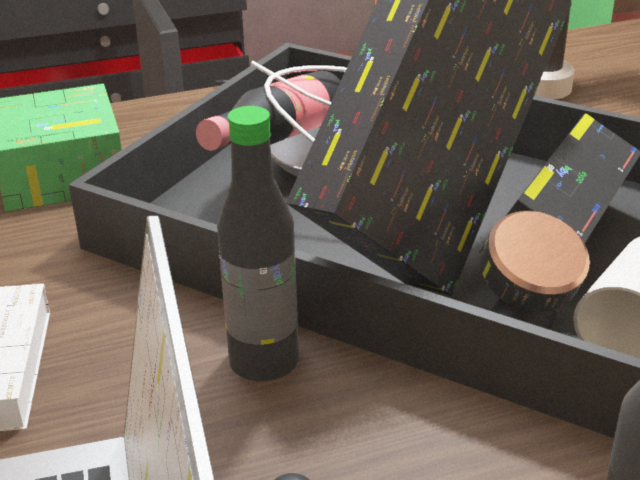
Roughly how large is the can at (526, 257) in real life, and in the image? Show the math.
True size ≈ 8.2 cm
Opposite edges: (488, 238), (580, 285)
Size in the image = √((580 - 488)² + (285 - 238)²) = 103 px
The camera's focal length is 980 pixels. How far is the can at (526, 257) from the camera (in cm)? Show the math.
Depth = focal length × true size / size in the image = 980 × 8.2 / 103 = 78.0 cm
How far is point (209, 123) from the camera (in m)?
0.93
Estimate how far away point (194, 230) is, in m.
0.88
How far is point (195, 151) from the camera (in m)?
1.10
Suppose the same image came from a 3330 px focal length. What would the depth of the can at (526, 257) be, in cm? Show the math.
Depth = focal length × true size / size in the image = 3330 × 8.2 / 103 = 265.1 cm
